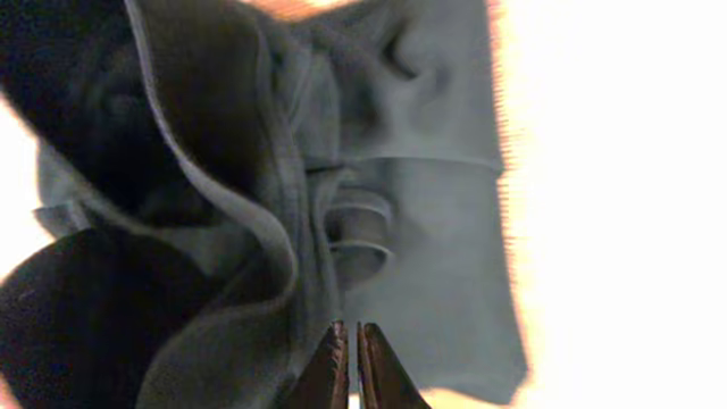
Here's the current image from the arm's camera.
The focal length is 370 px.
Is the separation between the black fabric located at (270, 143) and the tool tip below 20 centimeters? Reply YES or NO.
Answer:
YES
